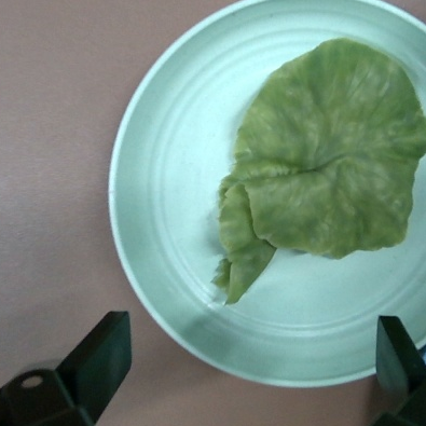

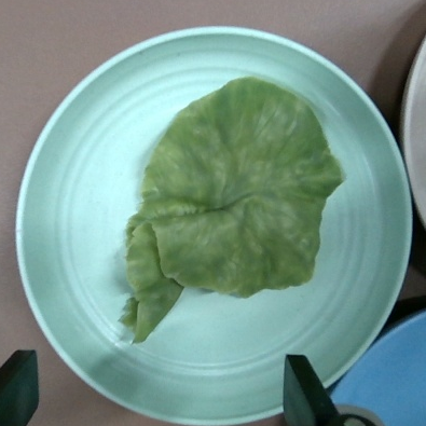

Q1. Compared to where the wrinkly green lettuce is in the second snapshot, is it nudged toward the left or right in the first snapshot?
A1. right

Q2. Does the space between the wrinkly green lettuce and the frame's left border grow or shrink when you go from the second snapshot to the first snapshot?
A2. grow

